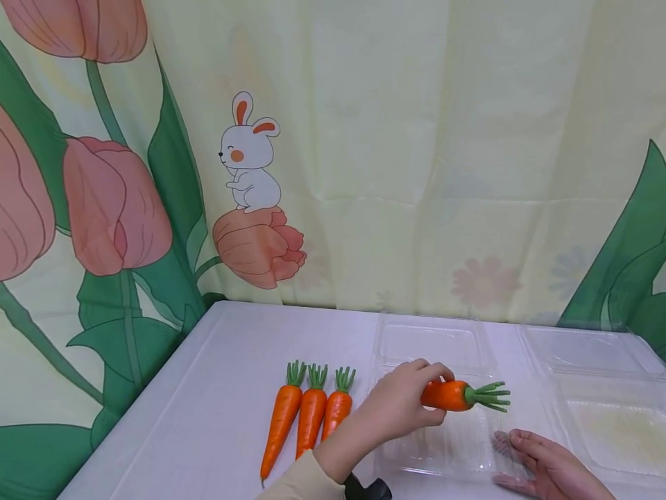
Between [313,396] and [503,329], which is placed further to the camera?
[503,329]

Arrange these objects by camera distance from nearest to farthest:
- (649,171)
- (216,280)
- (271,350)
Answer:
(649,171)
(271,350)
(216,280)

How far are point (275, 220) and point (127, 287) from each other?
0.312m

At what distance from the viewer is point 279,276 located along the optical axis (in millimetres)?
804

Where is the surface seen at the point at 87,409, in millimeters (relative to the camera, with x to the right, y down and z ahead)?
(-391, 283, 563)

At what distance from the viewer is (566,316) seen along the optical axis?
68.6 centimetres

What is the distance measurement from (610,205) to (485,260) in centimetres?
24.6

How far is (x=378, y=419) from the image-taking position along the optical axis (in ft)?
1.251

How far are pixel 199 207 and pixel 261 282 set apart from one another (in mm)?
236

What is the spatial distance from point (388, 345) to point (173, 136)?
63.0 cm

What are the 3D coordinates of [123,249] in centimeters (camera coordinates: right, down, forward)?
(-39.5, -0.2, 65.9)

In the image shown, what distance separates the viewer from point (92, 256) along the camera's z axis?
1.916ft

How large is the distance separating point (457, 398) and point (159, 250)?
0.630m

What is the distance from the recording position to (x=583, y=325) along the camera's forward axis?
0.674m

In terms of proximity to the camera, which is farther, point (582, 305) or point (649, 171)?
point (582, 305)

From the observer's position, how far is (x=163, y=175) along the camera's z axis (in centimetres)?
71.2

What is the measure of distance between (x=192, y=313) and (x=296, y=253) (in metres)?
0.285

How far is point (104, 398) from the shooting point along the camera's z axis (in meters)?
0.594

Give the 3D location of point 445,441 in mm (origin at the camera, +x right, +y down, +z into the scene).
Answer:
(184, 346, 512)

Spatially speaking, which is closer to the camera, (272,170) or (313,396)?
(313,396)

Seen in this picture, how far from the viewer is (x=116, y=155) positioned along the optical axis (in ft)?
1.995

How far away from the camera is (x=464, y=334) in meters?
0.683

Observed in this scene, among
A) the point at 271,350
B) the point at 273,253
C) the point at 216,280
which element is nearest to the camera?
the point at 271,350
